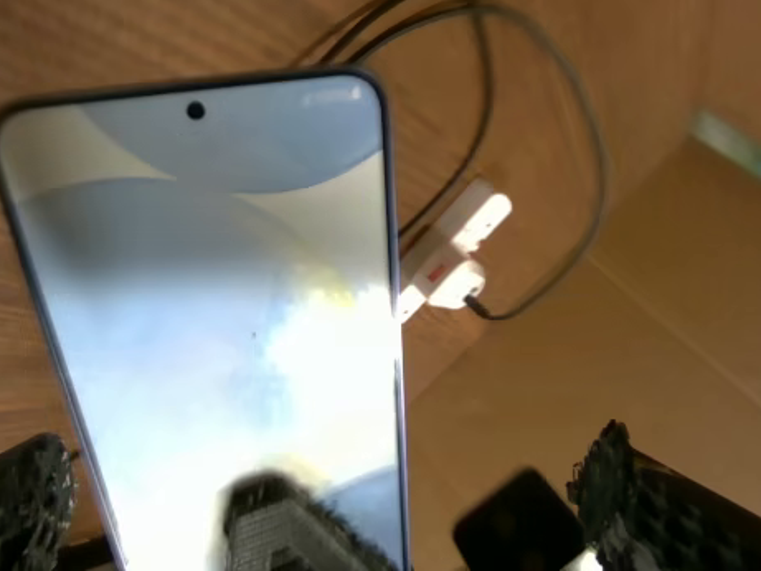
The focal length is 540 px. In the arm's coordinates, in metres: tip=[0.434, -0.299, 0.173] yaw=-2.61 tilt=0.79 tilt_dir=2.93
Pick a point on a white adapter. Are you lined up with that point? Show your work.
White adapter: pixel (443, 276)
Where the gripper would land if it went straight down: (19, 22)
Offset right in the image ≈ 0.206 m
Offset up in the image ≈ -0.259 m
Image right, in the arm's axes = (cos(yaw), sin(yaw)) = (cos(-2.61), sin(-2.61)) = (-0.862, -0.507)
Image up, in the arm's axes = (-sin(yaw), cos(yaw)) = (0.507, -0.862)
Move = offset right × image right + offset up × image up = 0.206 × (-0.862, -0.507) + (-0.259) × (0.507, -0.862) = (-0.309, 0.119) m
Goal = tip + move = (0.434, -0.299) + (-0.309, 0.119) = (0.125, -0.180) m
Distance to move = √((-0.309)² + 0.119²) = 0.331 m
Lined up (within 0.02 m)? 0.331 ≥ 0.02, so no
